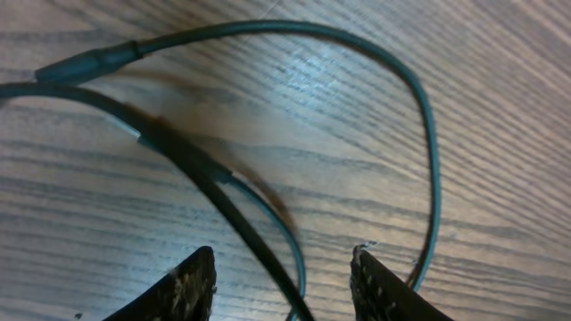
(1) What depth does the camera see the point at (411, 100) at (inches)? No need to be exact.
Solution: 5
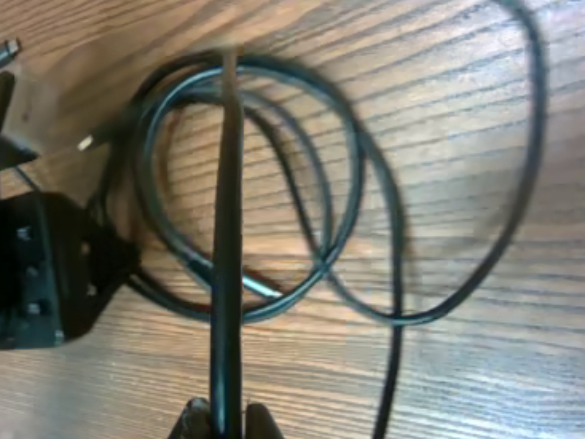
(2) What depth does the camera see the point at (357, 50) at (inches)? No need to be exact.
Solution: 9
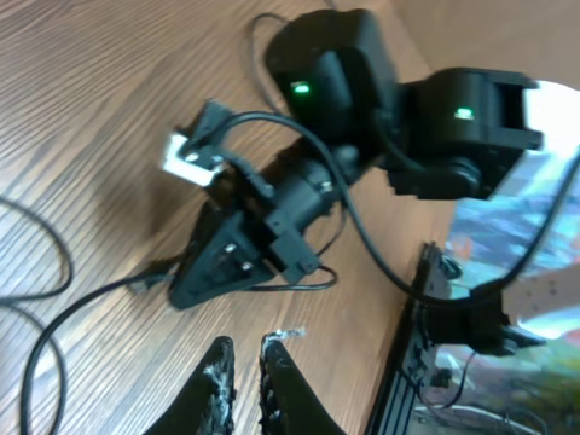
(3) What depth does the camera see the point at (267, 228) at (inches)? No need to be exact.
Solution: 10
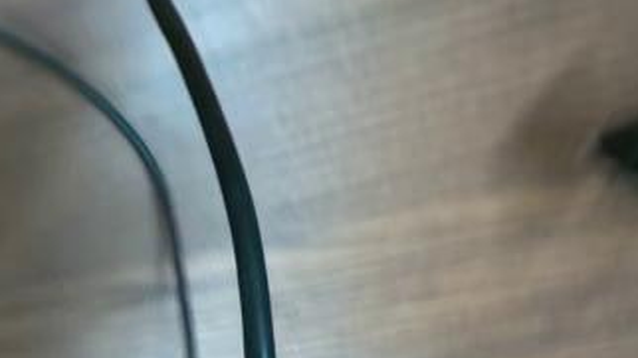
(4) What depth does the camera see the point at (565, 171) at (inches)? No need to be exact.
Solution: 12
